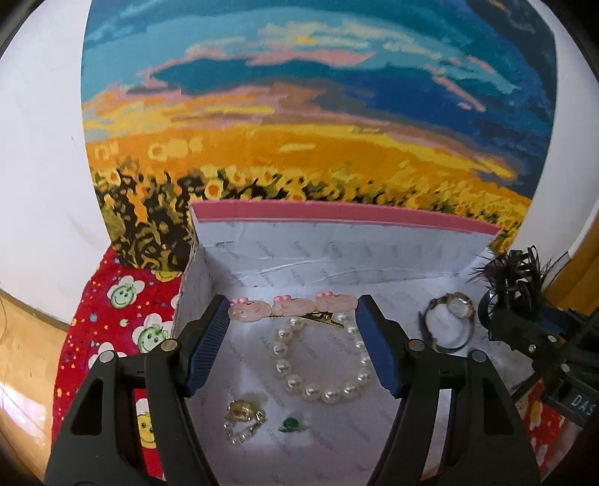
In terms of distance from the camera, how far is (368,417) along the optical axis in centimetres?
11.9

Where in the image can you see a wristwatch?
[451,321]

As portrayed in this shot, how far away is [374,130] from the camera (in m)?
0.140

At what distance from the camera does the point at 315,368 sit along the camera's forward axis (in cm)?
14.7

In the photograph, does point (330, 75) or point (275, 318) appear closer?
point (330, 75)

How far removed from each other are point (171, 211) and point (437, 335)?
25.5cm

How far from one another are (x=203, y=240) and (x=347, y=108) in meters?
0.133

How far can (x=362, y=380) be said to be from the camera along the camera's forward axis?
0.440ft

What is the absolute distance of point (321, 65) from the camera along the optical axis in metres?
0.113

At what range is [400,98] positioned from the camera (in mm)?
125

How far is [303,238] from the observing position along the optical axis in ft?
0.538

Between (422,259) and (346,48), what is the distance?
0.191 meters

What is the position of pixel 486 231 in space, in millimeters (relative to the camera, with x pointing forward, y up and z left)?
(165, 8, -188)

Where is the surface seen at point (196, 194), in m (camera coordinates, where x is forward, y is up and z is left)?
(0.159, 0.033, 0.071)

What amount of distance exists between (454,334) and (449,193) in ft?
0.440

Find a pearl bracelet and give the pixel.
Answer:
(318, 359)

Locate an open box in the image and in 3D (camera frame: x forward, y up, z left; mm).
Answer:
[337,239], at (169, 0, -33)

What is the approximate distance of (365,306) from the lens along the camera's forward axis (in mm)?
103

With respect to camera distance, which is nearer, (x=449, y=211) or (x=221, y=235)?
(x=221, y=235)

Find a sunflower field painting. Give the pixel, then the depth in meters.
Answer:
(299, 111), 0.131 meters

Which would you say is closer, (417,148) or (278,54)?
(278,54)
